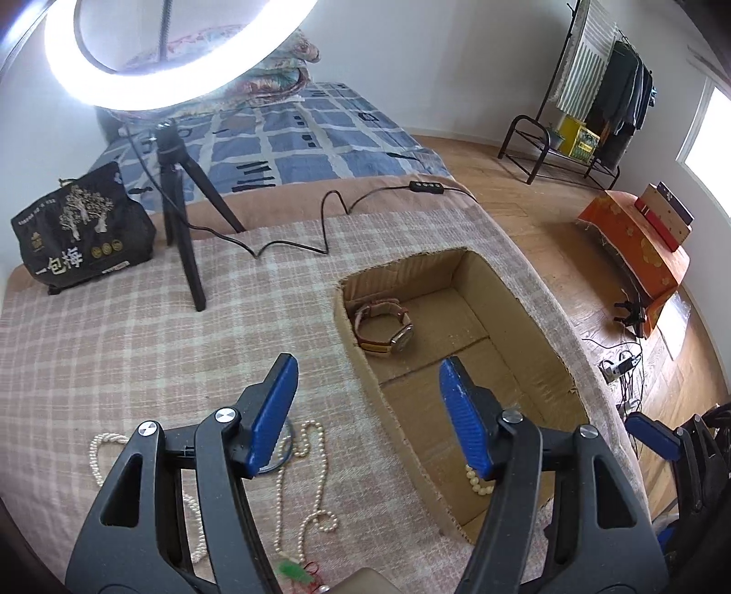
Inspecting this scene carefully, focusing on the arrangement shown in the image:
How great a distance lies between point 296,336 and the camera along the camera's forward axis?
10.88 inches

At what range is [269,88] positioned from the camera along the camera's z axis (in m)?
0.737

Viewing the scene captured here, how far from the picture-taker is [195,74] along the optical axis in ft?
0.474

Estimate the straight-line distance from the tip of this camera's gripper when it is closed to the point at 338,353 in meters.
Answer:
0.147

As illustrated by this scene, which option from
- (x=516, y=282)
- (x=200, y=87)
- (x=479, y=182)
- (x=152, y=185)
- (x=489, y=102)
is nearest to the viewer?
(x=200, y=87)

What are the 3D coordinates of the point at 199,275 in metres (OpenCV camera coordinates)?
(-0.186, -0.014, 0.277)

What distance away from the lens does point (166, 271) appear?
0.975 feet

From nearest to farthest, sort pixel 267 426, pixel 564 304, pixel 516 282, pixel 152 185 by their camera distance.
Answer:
pixel 267 426 < pixel 516 282 < pixel 152 185 < pixel 564 304

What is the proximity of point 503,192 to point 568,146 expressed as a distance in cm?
86.2

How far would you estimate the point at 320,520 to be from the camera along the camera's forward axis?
0.555ft

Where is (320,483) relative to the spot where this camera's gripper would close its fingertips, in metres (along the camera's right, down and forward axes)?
(-0.037, 0.125, 0.059)

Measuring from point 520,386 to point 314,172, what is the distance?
19.38 inches

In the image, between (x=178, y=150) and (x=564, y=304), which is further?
(x=564, y=304)

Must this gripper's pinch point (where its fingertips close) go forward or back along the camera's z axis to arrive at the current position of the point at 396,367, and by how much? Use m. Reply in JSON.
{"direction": "forward", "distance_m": 0.134}

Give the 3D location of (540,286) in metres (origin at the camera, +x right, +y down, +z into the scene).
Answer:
(0.259, -0.002, 0.363)

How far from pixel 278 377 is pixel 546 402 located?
28.2 cm

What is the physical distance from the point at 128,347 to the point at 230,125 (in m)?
0.690

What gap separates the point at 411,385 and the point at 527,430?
7.80 inches

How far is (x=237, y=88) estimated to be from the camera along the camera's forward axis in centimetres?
68.8

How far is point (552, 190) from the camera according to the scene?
4.936 feet

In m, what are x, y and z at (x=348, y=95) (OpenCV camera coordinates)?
(-0.072, -0.803, 0.975)

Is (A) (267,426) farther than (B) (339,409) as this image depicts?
No

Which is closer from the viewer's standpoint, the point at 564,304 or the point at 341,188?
the point at 341,188

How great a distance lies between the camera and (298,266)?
1.095ft

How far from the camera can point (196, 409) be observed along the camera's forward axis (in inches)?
8.21

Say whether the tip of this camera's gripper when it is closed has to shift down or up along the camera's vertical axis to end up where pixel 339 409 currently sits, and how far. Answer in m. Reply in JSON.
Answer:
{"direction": "down", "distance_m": 0.074}

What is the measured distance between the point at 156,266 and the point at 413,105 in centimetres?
163.4
